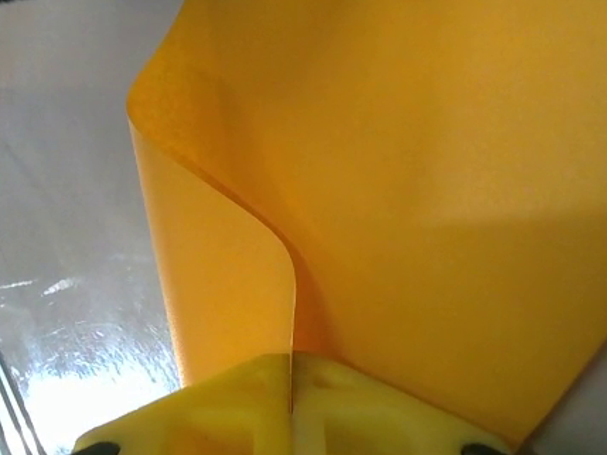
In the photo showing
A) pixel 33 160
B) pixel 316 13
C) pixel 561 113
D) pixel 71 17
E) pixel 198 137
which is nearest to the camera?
pixel 561 113

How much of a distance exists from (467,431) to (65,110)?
0.508 feet

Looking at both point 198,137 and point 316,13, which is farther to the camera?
point 198,137

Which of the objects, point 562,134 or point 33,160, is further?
point 33,160

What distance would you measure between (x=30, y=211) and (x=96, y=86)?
3.28 inches

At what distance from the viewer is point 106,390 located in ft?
0.59

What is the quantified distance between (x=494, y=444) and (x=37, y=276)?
0.648 ft

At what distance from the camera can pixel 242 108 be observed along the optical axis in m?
0.10

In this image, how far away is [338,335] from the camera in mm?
96

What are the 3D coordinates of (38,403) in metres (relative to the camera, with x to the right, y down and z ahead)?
(-0.113, 0.075, 0.238)

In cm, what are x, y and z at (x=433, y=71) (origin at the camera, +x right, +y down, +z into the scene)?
(1.8, -2.2, 7.6)

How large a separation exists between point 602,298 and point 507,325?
13 mm

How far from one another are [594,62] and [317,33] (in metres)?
0.04

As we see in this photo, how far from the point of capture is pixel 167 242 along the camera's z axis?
129 millimetres

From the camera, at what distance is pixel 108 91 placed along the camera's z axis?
0.490 feet

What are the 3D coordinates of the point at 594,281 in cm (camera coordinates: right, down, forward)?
(3.4, 0.6, 6.6)

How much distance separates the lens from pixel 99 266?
17.0 centimetres

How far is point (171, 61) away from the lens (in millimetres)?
115

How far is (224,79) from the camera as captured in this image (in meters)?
0.11

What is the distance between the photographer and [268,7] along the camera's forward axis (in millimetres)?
96

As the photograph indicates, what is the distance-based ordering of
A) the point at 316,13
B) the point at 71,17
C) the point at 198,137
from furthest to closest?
the point at 71,17, the point at 198,137, the point at 316,13
